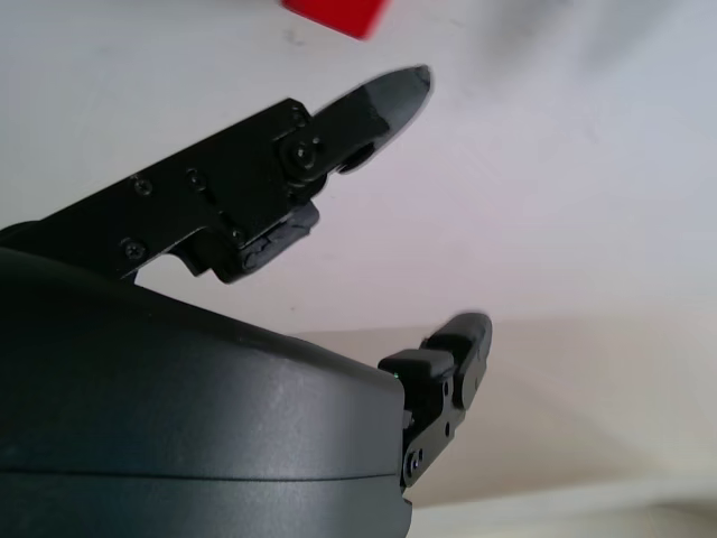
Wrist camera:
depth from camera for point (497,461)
69.4 cm.

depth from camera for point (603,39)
27.9 cm.

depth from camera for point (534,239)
46.7 cm.

